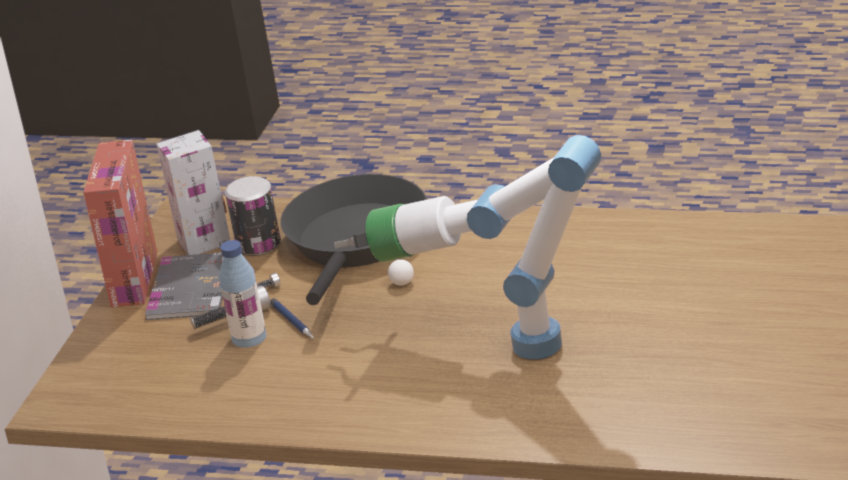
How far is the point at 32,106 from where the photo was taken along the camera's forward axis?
6122 millimetres

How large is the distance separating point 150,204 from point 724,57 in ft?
4.843

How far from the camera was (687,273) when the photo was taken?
368.2 centimetres

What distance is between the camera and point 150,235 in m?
3.904

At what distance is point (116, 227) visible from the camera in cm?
374.1

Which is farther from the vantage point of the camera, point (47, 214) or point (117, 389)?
point (47, 214)

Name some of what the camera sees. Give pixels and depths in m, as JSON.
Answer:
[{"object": "pan", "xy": [341, 220], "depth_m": 3.948}, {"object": "book", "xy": [186, 286], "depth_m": 3.825}]

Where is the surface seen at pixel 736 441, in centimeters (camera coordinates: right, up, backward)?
(42.8, -27.6, -330.6)

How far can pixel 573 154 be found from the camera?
3.327 meters

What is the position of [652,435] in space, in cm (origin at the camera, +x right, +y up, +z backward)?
(31.6, -27.1, -334.3)

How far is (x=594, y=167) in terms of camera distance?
11.004 feet

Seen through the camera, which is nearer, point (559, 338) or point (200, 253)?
point (559, 338)

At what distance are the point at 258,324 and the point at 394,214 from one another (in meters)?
0.287

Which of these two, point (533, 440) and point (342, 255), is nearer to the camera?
point (533, 440)

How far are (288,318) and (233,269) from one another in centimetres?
14.8

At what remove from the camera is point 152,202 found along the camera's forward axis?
5.794 meters

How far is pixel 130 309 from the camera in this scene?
3807 millimetres

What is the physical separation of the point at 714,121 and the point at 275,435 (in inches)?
99.98
